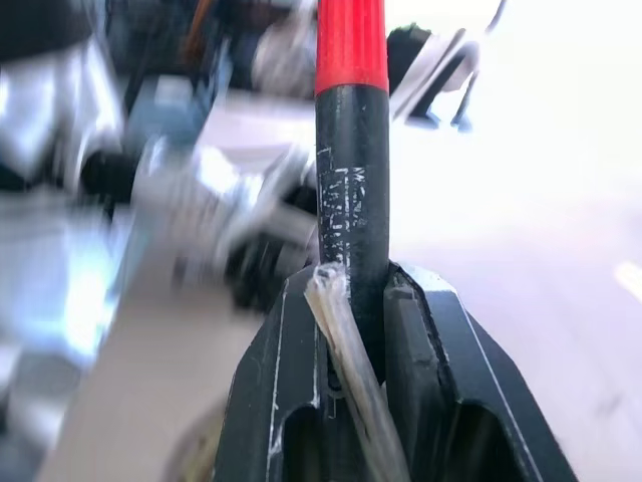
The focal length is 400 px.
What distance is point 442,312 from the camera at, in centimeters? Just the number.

6.9

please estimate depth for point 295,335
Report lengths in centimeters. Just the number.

6.6

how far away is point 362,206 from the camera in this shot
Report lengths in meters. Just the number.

0.088

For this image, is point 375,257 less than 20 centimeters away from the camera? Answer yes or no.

yes

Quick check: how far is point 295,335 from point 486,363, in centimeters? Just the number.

3.0

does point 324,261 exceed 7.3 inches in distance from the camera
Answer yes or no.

no

